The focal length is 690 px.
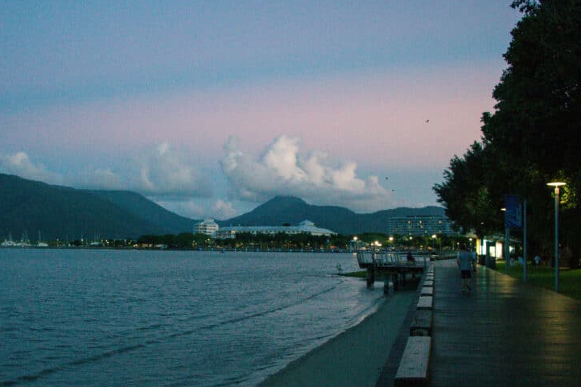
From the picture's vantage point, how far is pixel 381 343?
18.6 meters

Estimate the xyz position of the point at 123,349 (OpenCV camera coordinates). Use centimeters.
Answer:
(-473, 442, 1899)

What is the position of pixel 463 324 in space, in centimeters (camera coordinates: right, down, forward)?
(392, 298, 1572)

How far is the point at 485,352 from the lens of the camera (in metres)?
11.5

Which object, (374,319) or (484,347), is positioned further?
(374,319)

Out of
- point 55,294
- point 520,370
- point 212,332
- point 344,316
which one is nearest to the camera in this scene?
point 520,370

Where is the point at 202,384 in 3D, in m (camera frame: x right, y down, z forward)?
(-1.78, 3.88, 13.64)

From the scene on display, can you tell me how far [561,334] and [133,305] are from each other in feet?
80.0

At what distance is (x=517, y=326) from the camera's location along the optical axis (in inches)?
610

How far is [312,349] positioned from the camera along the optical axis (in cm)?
1808

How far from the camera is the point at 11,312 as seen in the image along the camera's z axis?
2979 cm

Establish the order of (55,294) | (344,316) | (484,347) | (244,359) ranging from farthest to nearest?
(55,294)
(344,316)
(244,359)
(484,347)

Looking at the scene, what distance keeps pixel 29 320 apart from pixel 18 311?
421 cm

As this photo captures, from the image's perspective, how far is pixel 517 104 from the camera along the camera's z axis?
23.8 m

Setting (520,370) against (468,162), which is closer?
(520,370)

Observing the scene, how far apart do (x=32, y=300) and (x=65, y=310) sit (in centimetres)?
661

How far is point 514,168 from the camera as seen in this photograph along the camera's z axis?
3072 centimetres

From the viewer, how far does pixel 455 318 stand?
1713cm

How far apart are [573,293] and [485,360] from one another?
18.4 meters

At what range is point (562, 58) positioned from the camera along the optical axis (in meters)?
22.2

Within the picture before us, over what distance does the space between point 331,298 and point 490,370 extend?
102 ft

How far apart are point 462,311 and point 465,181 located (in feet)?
134

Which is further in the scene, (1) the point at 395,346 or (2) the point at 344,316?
(2) the point at 344,316
